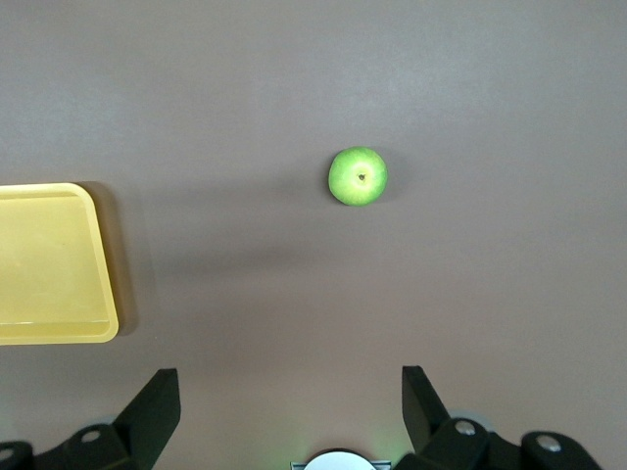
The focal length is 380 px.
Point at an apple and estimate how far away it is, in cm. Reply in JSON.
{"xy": [358, 173], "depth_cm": 48.9}
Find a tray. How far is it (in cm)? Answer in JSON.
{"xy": [55, 284], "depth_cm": 62.4}
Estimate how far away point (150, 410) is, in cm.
12.3
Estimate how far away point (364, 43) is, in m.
0.505
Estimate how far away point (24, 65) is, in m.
0.535
